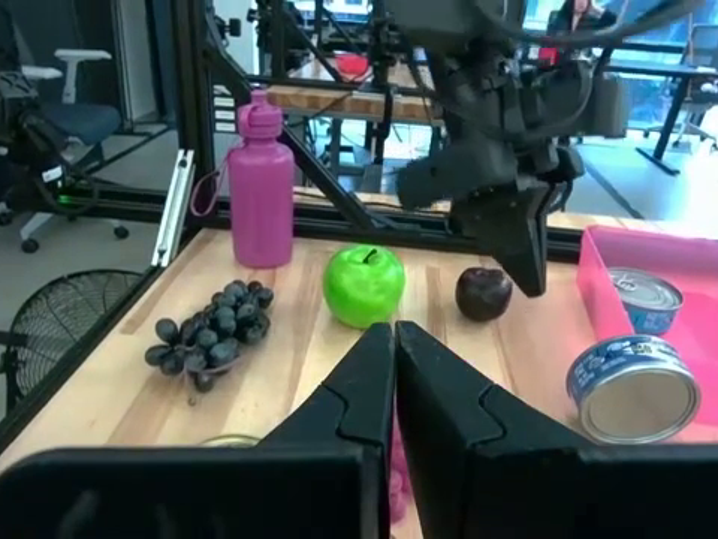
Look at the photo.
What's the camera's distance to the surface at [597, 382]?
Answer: 347 mm
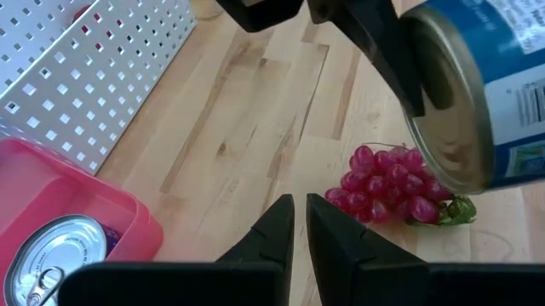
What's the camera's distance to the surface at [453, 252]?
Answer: 240 mm
